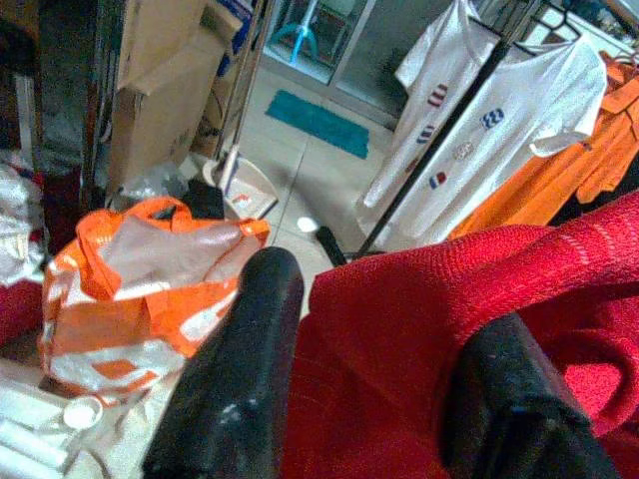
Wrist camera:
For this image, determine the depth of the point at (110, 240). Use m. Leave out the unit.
0.632

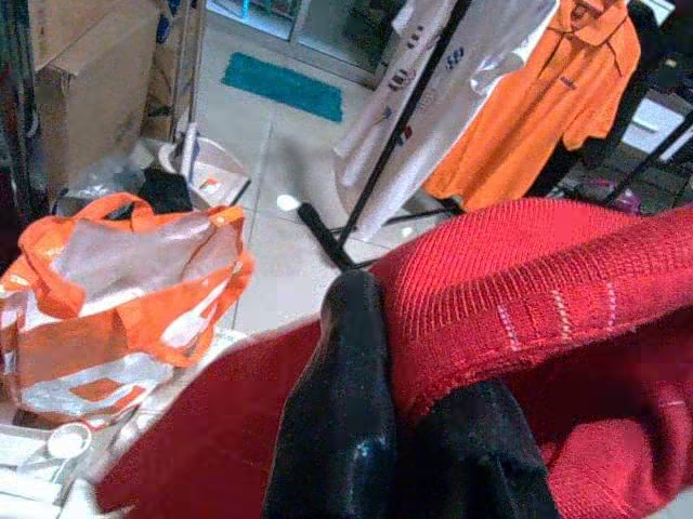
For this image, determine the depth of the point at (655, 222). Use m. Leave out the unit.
0.067

